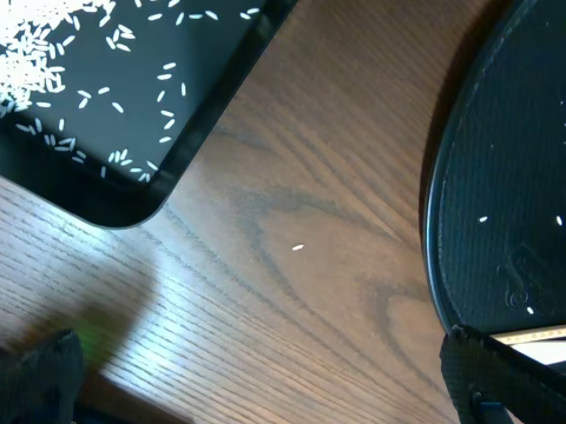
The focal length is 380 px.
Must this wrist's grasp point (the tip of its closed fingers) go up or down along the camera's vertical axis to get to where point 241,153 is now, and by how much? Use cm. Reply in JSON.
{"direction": "up", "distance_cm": 6.7}

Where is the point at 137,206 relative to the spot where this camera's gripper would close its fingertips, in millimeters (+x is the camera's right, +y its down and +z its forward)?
(-68, -37, 96)

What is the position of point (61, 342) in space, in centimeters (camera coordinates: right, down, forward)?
(-5.0, 3.0, 8.4)

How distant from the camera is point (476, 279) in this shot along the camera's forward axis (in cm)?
27.0

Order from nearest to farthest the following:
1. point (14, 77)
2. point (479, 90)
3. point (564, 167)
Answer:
1. point (14, 77)
2. point (479, 90)
3. point (564, 167)

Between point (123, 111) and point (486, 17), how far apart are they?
208 millimetres

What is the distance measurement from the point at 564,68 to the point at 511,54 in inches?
1.51

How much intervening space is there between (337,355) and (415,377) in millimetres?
69

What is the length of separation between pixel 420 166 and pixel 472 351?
0.564 feet

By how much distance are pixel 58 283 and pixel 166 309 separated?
0.065m

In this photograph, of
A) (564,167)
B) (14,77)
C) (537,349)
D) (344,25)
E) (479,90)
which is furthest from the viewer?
(537,349)

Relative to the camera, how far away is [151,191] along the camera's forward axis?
0.655 feet

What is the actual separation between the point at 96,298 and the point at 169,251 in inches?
2.12

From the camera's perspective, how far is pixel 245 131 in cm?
21.3

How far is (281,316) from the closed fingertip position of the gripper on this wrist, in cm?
16.3

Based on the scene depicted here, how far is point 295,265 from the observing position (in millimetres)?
245

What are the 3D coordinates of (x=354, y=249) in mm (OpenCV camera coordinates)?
(45, 24, 250)

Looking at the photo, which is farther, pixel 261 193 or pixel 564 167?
pixel 564 167

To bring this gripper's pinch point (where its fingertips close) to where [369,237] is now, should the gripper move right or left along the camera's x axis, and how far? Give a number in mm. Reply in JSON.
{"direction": "right", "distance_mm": 61}

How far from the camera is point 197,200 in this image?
220 millimetres

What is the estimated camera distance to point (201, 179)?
217 millimetres

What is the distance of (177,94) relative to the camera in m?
0.197

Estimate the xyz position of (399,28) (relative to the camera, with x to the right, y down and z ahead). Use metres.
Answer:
(0.064, -0.101, 0.214)

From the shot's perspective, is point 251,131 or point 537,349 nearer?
point 251,131

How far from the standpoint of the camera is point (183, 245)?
0.227m

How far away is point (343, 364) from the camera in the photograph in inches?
10.87
